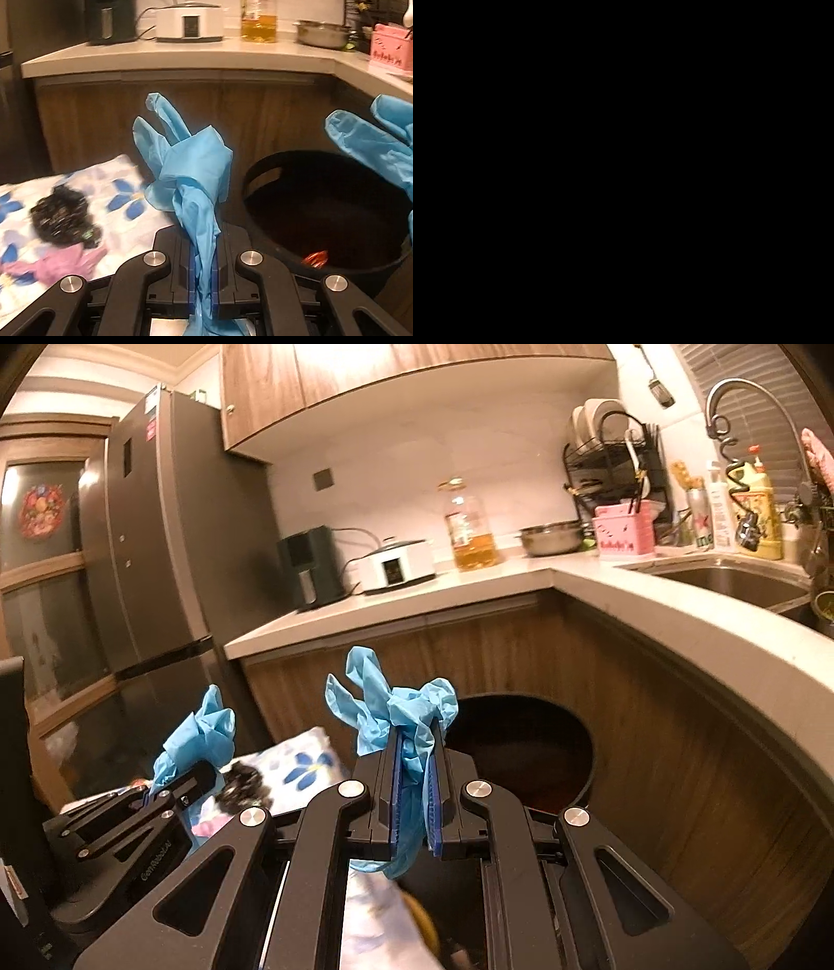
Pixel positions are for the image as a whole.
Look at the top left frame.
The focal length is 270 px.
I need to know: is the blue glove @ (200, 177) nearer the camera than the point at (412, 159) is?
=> yes
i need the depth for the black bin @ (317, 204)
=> Close to 40.9 centimeters.
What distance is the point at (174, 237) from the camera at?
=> 9.2 centimeters, roughly.
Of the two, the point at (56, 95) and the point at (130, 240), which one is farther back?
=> I'd go with the point at (56, 95).
